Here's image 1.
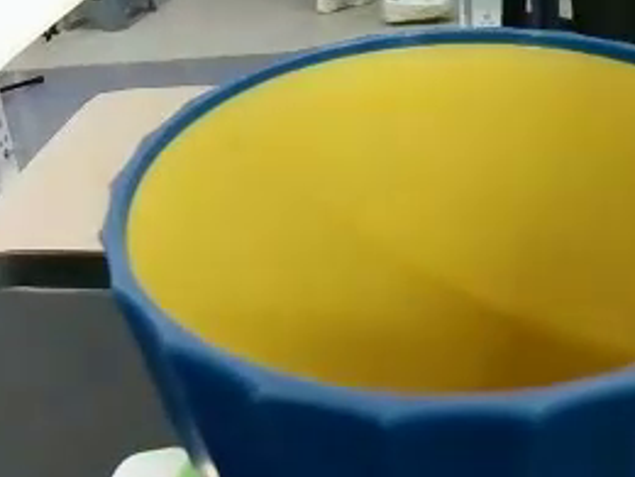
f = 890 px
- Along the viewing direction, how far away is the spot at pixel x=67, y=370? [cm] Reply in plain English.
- Estimated at 36.4 centimetres.
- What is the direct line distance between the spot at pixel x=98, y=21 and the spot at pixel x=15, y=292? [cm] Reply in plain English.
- It comes to 358.4 centimetres.
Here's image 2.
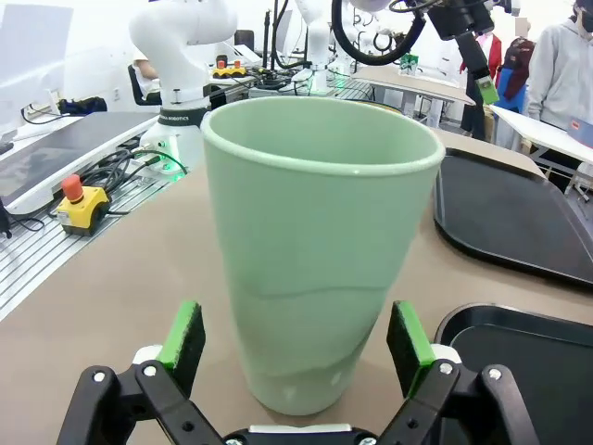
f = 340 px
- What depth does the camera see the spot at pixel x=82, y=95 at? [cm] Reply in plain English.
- Maybe 225.7 centimetres.
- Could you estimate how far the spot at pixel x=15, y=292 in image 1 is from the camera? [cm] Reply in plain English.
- That's 41.8 centimetres.
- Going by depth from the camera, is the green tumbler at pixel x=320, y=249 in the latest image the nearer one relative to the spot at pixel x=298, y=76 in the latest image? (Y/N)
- Y
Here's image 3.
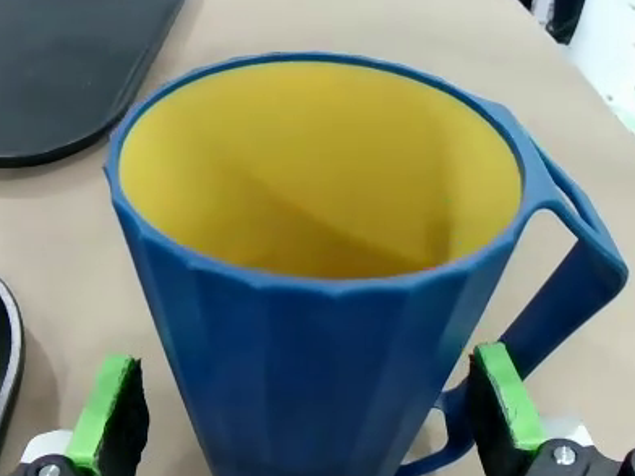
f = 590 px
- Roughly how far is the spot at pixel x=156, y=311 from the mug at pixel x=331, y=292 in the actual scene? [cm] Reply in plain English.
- That's roughly 4.0 centimetres.
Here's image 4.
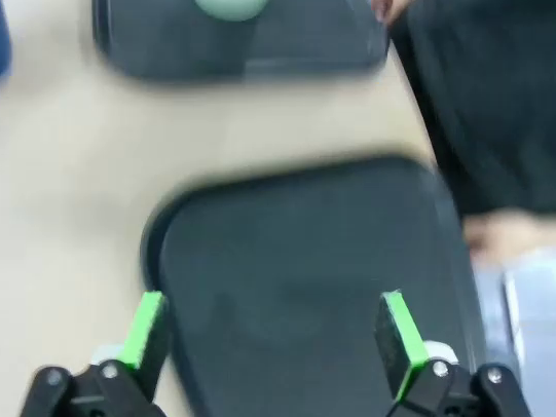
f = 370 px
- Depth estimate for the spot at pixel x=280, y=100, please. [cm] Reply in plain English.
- Its depth is about 28.1 centimetres.
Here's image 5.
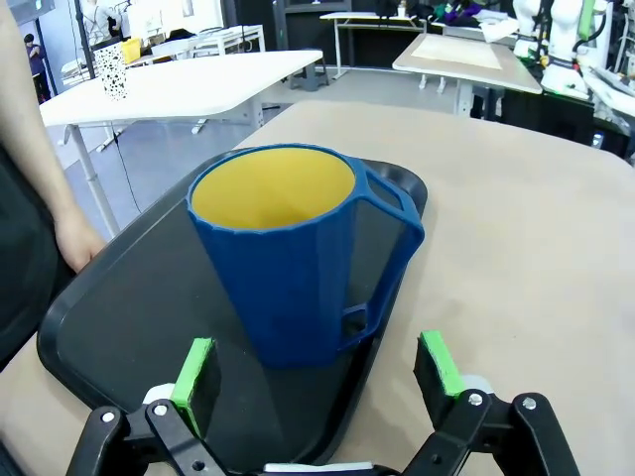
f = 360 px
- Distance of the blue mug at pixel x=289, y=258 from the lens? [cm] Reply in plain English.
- Maybe 13.8 centimetres.
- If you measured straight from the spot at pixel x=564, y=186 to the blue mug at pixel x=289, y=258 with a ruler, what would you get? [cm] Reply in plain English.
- They're about 39.5 centimetres apart.
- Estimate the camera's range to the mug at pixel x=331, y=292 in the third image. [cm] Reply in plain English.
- Looks like 7.9 centimetres.
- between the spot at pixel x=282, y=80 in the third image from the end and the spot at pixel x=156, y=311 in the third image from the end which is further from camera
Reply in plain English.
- The spot at pixel x=282, y=80 in the third image from the end.
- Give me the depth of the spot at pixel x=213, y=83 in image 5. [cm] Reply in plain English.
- 86.1 centimetres or so.
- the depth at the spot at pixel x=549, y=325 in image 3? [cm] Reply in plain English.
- I'd say 14.0 centimetres.
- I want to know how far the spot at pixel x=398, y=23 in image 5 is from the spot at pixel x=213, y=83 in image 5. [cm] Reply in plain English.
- I'd say 358.8 centimetres.
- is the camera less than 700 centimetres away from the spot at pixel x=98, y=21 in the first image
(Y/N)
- Y
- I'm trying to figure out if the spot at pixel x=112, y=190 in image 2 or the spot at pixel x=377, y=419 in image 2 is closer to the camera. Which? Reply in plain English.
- The nearer one is the spot at pixel x=377, y=419 in image 2.
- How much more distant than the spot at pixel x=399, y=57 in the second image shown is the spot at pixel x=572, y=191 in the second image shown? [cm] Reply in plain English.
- Roughly 229.6 centimetres farther from the camera.
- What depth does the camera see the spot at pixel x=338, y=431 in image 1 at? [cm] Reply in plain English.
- 6.8 centimetres.
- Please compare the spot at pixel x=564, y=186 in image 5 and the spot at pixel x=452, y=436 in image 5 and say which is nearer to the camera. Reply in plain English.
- It looks like the spot at pixel x=452, y=436 in image 5 is nearer.
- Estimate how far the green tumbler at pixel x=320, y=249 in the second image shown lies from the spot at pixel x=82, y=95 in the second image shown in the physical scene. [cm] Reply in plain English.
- 304.1 centimetres or so.
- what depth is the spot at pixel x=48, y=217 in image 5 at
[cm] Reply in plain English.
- Looks like 33.7 centimetres.
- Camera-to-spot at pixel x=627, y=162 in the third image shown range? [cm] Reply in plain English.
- It's about 32.9 centimetres away.
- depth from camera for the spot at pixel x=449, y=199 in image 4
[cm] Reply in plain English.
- 31.5 centimetres from the camera.
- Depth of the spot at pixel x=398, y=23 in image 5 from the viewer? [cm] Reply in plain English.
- The camera is 350.3 centimetres from the spot at pixel x=398, y=23 in image 5.
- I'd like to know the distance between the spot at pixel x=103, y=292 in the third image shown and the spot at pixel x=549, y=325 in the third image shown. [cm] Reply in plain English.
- Looks like 17.3 centimetres.
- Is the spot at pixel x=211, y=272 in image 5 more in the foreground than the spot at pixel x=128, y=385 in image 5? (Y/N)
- N
